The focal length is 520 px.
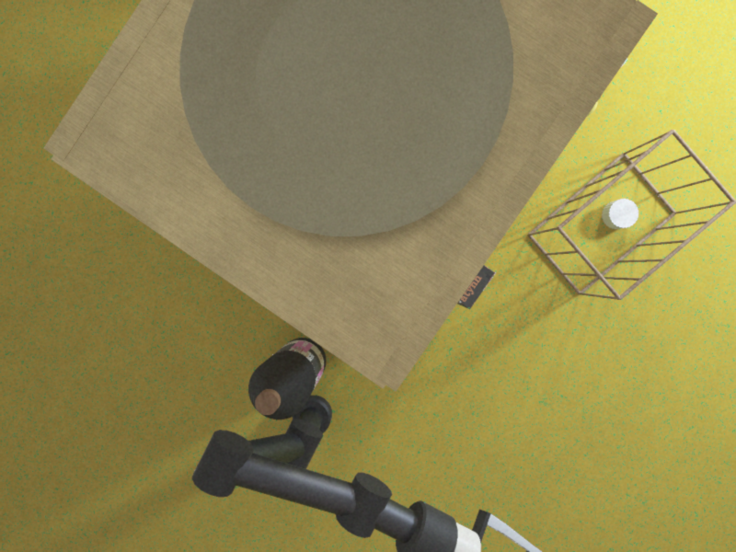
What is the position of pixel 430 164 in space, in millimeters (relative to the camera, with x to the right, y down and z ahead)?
(41, -74, 346)

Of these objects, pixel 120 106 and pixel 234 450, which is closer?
pixel 120 106

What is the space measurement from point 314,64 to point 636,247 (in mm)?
806

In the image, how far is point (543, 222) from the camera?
96.0 cm

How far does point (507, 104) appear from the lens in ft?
1.102

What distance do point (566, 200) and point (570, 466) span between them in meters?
0.495

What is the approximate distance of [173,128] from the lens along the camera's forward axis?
1.186ft

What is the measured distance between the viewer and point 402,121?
0.353m

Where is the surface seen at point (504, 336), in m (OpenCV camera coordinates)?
(0.254, 0.112, 0.972)

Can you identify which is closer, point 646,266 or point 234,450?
point 234,450

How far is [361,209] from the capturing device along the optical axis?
13.56 inches

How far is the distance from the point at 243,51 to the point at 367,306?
0.192 m

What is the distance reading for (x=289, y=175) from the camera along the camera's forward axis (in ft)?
1.149

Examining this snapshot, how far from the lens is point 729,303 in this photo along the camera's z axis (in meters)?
0.960

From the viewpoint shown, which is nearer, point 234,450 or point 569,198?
point 234,450

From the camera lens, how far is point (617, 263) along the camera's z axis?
959mm

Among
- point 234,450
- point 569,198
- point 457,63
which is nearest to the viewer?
point 457,63

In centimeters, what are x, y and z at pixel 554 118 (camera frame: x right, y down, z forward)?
(12.6, -10.7, 35.5)

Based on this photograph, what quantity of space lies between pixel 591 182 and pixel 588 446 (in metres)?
0.488

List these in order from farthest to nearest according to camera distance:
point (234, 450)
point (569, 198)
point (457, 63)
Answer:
point (569, 198)
point (234, 450)
point (457, 63)

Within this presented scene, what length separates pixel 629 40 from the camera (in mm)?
352

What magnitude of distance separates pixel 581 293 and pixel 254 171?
30.13 inches

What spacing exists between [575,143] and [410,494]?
722 mm
